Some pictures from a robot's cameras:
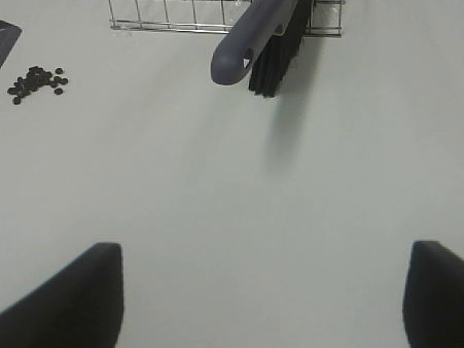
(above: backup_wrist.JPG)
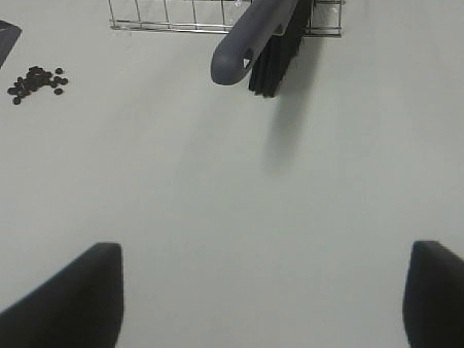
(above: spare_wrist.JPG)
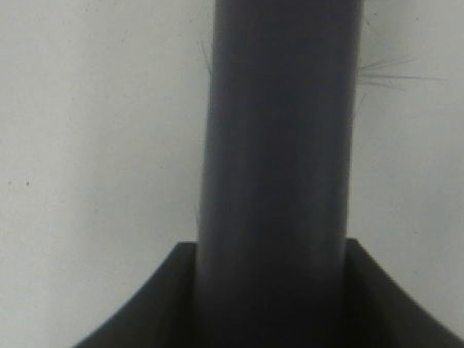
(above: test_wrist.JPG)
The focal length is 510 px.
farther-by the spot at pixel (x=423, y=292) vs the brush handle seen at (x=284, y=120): 130 millimetres
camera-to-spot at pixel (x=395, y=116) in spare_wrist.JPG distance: 522 millimetres
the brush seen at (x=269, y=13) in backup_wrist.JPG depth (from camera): 456 millimetres
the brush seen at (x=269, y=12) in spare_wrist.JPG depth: 459 millimetres
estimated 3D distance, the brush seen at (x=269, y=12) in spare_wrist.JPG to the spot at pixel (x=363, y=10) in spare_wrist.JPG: 254 millimetres
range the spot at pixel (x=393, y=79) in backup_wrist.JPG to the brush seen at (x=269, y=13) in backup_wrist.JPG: 186 millimetres
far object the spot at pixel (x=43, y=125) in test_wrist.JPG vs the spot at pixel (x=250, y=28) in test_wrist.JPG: The spot at pixel (x=43, y=125) in test_wrist.JPG
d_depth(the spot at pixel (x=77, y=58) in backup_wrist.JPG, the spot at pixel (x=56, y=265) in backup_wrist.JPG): 198 millimetres
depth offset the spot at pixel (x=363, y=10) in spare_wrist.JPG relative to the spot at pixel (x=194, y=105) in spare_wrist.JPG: 99 millimetres
